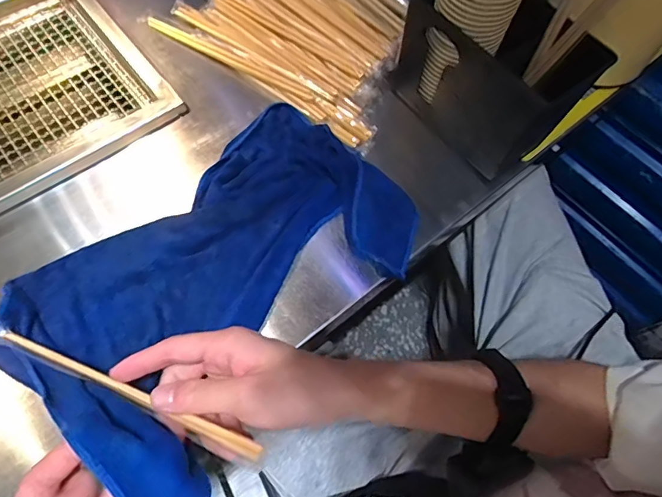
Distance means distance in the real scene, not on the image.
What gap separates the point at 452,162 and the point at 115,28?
430 millimetres

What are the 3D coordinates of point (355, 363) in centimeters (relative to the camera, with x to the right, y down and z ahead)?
(1.8, 8.3, 34.7)

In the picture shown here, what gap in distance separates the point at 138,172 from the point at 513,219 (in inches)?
25.20

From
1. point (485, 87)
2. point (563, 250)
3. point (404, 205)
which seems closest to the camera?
point (485, 87)

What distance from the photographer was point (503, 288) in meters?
0.61

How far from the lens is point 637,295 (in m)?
0.85

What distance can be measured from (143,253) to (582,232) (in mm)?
786

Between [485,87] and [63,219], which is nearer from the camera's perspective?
[485,87]

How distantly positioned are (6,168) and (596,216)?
0.89 m

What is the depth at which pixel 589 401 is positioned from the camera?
0.37m

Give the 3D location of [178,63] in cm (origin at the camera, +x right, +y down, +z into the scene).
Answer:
(-18.1, -21.9, 53.8)

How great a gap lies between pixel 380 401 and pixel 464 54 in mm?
305

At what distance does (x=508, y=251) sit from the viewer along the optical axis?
61.9 centimetres

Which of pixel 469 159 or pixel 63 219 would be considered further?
pixel 63 219

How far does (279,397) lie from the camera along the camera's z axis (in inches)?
12.30

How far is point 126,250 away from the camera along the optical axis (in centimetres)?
43.5

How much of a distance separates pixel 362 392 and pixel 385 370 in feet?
0.08

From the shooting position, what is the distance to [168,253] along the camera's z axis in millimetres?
428

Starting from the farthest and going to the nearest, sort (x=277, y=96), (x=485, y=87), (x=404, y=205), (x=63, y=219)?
1. (x=63, y=219)
2. (x=277, y=96)
3. (x=404, y=205)
4. (x=485, y=87)

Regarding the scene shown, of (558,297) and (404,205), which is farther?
(558,297)

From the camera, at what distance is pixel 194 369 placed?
347 millimetres

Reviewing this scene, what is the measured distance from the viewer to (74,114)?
20.14 inches

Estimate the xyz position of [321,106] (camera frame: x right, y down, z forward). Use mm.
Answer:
(-11, -156, 505)
